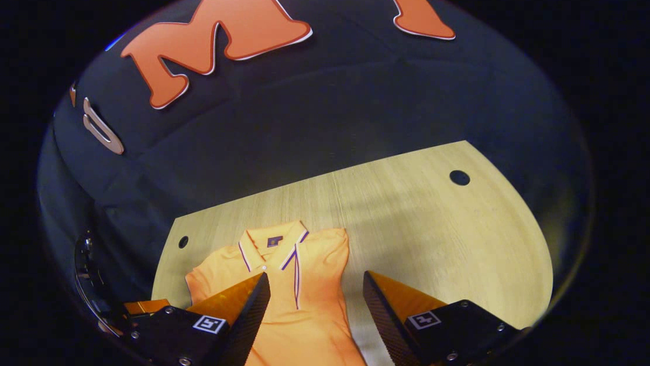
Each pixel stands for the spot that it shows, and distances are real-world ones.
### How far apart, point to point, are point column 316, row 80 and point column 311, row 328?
48.7 cm

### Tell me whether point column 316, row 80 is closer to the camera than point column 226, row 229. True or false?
true

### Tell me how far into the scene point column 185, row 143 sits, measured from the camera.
34.6 cm

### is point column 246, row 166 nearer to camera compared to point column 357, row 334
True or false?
false

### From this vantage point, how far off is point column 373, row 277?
12.3 cm

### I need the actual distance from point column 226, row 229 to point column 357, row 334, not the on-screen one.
43.6 cm

